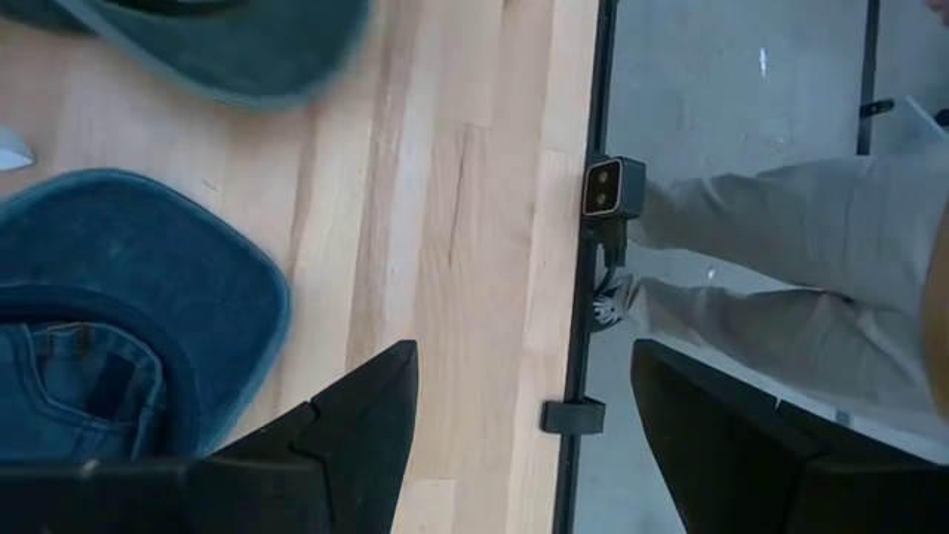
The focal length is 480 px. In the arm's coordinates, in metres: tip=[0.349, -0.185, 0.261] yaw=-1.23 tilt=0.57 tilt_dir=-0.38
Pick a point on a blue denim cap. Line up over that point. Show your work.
Blue denim cap: pixel (123, 261)
Spot straight below the gripper: (352, 321)
Gap right in the picture ≈ -0.140 m
Gap up in the picture ≈ 0.038 m
Picture right, in the arm's axes = (cos(yaw), sin(yaw)) = (cos(-1.23), sin(-1.23)) = (0.334, -0.942)
Picture up, in the arm's axes = (-sin(yaw), cos(yaw)) = (0.942, 0.334)
Move = gap right * picture right + gap up * picture up = -0.140 * (0.334, -0.942) + 0.038 * (0.942, 0.334) = (-0.011, 0.145) m
Target = tip + move = (0.349, -0.185) + (-0.011, 0.145) = (0.338, -0.040) m
Length of the move = sqrt((-0.011)^2 + 0.145^2) = 0.145 m
Already lined up (within 0.02 m)? 0.145 >= 0.02, so no
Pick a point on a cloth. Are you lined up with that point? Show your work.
Cloth: pixel (80, 371)
Spot straight below the gripper: (352, 321)
Gap right in the picture ≈ -0.158 m
Gap up in the picture ≈ -0.027 m
Picture right, in the arm's axes = (cos(yaw), sin(yaw)) = (cos(-1.23), sin(-1.23)) = (0.334, -0.942)
Picture up, in the arm's axes = (-sin(yaw), cos(yaw)) = (0.942, 0.334)
Move = gap right * picture right + gap up * picture up = -0.158 * (0.334, -0.942) + (-0.027) * (0.942, 0.334) = (-0.078, 0.140) m
Target = tip + move = (0.349, -0.185) + (-0.078, 0.140) = (0.271, -0.045) m
Length of the move = sqrt((-0.078)^2 + 0.140^2) = 0.160 m
Lined up (within 0.02 m)? 0.160 >= 0.02, so no
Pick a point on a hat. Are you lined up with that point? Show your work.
Hat: pixel (255, 52)
Spot straight below the gripper: (352, 321)
Gap right in the picture ≈ -0.070 m
Gap up in the picture ≈ 0.177 m
Picture right, in the arm's axes = (cos(yaw), sin(yaw)) = (cos(-1.23), sin(-1.23)) = (0.334, -0.942)
Picture up, in the arm's axes = (-sin(yaw), cos(yaw)) = (0.942, 0.334)
Move = gap right * picture right + gap up * picture up = -0.070 * (0.334, -0.942) + 0.177 * (0.942, 0.334) = (0.143, 0.125) m
Target = tip + move = (0.349, -0.185) + (0.143, 0.125) = (0.492, -0.060) m
Length of the move = sqrt(0.143^2 + 0.125^2) = 0.190 m
Lined up (within 0.02 m)? 0.190 >= 0.02, so no
